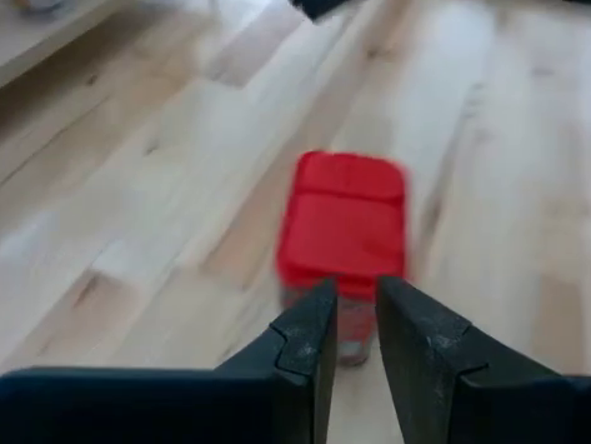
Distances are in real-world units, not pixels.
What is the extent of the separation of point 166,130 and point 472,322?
9.46 inches

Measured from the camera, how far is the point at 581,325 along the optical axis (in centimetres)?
21.5

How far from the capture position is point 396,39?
39.0 centimetres

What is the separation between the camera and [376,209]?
15.4 cm

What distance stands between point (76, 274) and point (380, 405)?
0.574 ft

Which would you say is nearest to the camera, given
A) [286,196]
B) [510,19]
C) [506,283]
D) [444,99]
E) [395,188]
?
[395,188]

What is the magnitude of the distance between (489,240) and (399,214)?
0.417 ft

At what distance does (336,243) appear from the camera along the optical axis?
5.68 inches

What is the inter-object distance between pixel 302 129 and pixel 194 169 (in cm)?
8.6

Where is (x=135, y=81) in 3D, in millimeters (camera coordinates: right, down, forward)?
(-129, -113, 333)

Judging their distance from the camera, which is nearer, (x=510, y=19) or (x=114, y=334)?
(x=114, y=334)

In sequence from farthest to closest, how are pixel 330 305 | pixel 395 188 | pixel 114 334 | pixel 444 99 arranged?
pixel 444 99, pixel 114 334, pixel 395 188, pixel 330 305

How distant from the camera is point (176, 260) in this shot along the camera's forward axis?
234mm

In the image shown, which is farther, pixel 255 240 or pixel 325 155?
pixel 255 240

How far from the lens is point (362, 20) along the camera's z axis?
40.9 centimetres

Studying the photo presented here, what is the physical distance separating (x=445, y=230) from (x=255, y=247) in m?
0.119

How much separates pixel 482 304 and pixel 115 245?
213 mm

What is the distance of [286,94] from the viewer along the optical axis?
33.0cm

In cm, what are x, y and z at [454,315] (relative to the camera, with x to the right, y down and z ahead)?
(3.1, 1.8, 7.8)

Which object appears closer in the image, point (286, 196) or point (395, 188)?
point (395, 188)

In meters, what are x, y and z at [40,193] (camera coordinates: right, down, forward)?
(-0.160, -0.018, 0.260)

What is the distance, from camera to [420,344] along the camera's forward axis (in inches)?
2.77

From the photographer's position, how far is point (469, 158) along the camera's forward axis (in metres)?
0.293
